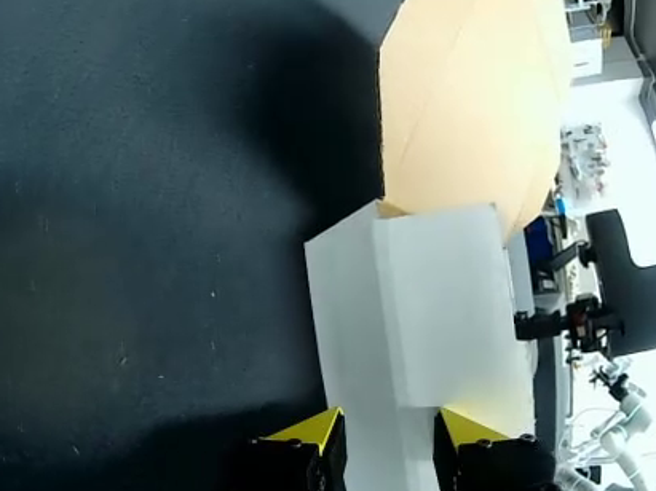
Let me know the depth of the spot at pixel (232, 297). A rough figure will do. Reply in plain English.

That's 110 millimeters.

From the camera, how far is the spot at pixel (120, 227)? A rough figure will do. Reply in plain English.

I'd estimate 85 millimeters.

Roughly how far is the spot at pixel (120, 227) from the spot at pixel (232, 297) in the actual scene? A rough figure will do. Reply in plain English.

It's about 45 millimeters.

How far are the spot at pixel (201, 120) and the spot at pixel (439, 252) from each other? A rough figure will do. Reply in plain English.

Close to 97 millimeters.

Tell me how far into the scene the spot at pixel (573, 190) sits, measured from the camera. A rough figure will do. Reply in plain English.

Maybe 3751 millimeters.

Does the camera see the spot at pixel (559, 247) from a shorter distance than the spot at pixel (284, 407)?

No

Estimate the camera's range to the spot at pixel (439, 252). A rough figure will do. Reply in plain English.

I'd estimate 105 millimeters.

